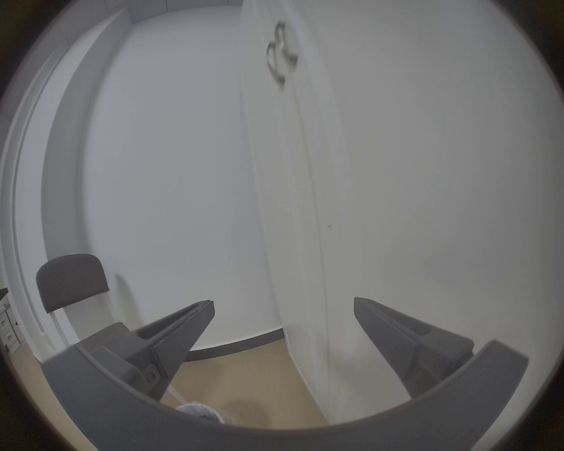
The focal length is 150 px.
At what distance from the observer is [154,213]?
1.909ft

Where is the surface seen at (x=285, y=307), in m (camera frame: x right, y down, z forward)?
(0.012, 0.242, 0.418)

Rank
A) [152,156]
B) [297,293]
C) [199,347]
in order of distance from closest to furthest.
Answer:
[297,293], [152,156], [199,347]

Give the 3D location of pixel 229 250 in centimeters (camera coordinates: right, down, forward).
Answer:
(-24.9, 12.2, 70.1)

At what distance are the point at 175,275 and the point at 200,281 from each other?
5.08 inches

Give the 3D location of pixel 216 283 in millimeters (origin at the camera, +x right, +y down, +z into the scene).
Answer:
(-322, 287, 686)

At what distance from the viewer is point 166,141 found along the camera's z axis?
0.574 m

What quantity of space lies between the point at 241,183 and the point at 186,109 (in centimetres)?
51.8

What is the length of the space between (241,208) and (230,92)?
0.666 meters

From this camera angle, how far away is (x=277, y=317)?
0.765 meters

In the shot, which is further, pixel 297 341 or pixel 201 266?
pixel 201 266

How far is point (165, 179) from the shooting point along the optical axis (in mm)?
590

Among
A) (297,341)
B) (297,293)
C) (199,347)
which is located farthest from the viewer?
(199,347)

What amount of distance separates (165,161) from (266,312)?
94.0cm

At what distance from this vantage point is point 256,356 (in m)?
0.714

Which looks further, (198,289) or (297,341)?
(198,289)

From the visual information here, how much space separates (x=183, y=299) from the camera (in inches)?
24.99

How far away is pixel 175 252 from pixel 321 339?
27.48 inches

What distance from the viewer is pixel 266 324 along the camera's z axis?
2.528 feet

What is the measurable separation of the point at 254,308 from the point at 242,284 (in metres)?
0.158

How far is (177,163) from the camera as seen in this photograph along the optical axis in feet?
1.979

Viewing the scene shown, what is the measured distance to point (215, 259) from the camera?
0.682 m

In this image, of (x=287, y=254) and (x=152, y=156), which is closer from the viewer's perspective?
(x=287, y=254)
